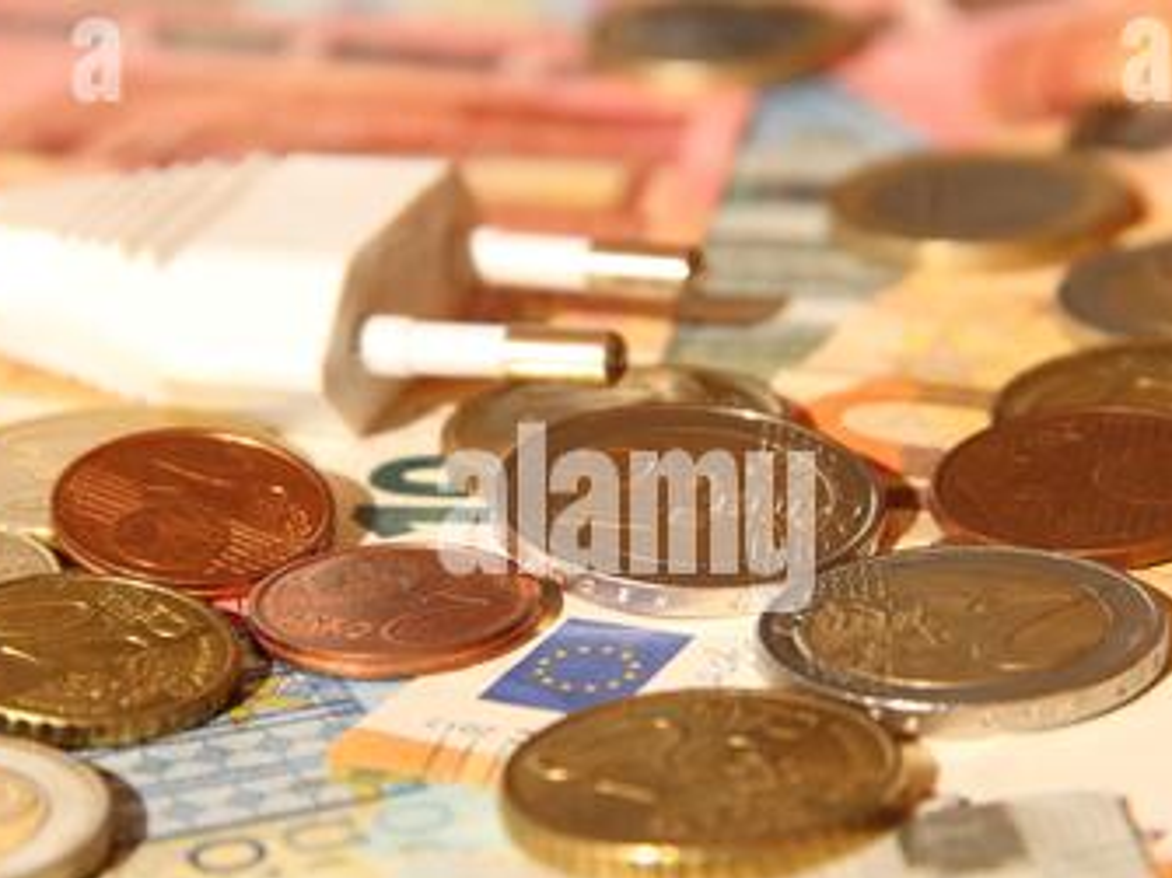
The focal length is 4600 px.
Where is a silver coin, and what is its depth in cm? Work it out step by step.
Pixel: (974, 638)
Opposite edges: (760, 638), (1170, 641)
Size in the image = √((1170 − 760)² + (641 − 638)²) = 410 px
True size ≈ 2.5 cm
Distance = focal length × true size / size in the image = 4600 × 2.5 / 410 = 28.0 cm
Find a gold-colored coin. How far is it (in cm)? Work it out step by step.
Pixel: (704, 788)
Opposite edges: (502, 802), (925, 774)
Size in the image = √((925 − 502)² + (802 − 774)²) = 424 px
True size ≈ 2.5 cm
Distance = focal length × true size / size in the image = 4600 × 2.5 / 424 = 27.1 cm
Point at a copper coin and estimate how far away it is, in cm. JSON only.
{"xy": [1096, 484], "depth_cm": 30.8}
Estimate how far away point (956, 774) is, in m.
0.276
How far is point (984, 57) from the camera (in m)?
0.410
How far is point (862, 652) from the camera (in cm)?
28.3
